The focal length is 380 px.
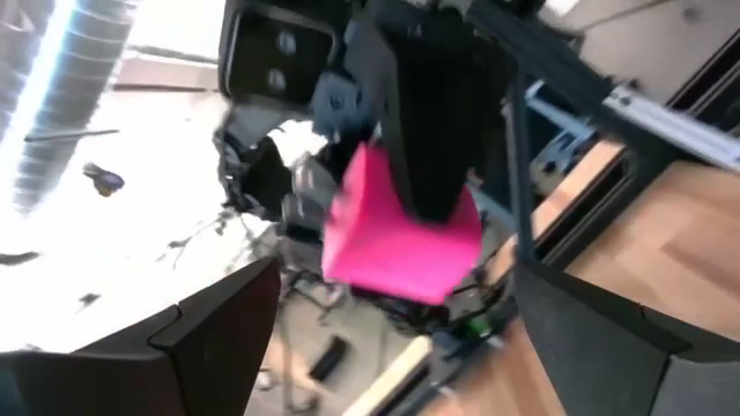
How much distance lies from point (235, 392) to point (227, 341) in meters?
0.014

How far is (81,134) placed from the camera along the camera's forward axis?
5.747ft

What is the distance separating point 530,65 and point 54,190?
2324mm

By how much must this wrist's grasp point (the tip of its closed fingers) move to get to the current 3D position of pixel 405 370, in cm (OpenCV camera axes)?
(5.0, 27.3, 57.7)

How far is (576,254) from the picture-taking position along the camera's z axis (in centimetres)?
47.6

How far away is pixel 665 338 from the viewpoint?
0.061 meters

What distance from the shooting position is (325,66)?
6.82 inches

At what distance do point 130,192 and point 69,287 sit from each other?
2.320 feet

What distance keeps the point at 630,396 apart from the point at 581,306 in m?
0.017

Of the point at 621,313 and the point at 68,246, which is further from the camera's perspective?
the point at 68,246

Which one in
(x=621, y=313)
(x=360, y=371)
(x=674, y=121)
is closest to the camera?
(x=621, y=313)

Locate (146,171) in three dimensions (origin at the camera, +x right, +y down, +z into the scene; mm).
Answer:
(-1645, -290, 2703)

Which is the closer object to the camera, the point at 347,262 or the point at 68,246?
the point at 347,262

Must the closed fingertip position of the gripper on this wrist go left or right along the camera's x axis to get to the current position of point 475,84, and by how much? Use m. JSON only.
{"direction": "right", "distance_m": 0.024}

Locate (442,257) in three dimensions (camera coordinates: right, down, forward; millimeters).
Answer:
(19, 12, 100)

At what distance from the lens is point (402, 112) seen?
0.106 meters

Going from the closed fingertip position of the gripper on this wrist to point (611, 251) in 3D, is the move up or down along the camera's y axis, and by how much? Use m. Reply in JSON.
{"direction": "down", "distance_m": 0.027}

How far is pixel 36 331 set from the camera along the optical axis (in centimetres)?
225.3

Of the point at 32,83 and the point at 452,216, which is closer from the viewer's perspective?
the point at 452,216

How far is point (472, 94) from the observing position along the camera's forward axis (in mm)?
122

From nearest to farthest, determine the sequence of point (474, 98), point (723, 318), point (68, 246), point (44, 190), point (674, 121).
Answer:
point (474, 98)
point (723, 318)
point (674, 121)
point (44, 190)
point (68, 246)

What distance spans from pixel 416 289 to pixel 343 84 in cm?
10.5

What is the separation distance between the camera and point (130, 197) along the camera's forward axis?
8.641ft

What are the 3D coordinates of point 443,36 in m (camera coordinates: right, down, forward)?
(0.024, -0.059, 0.126)

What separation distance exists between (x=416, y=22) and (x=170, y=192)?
3.270 meters

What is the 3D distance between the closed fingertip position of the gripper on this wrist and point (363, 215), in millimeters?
27

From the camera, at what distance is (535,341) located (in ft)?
0.308
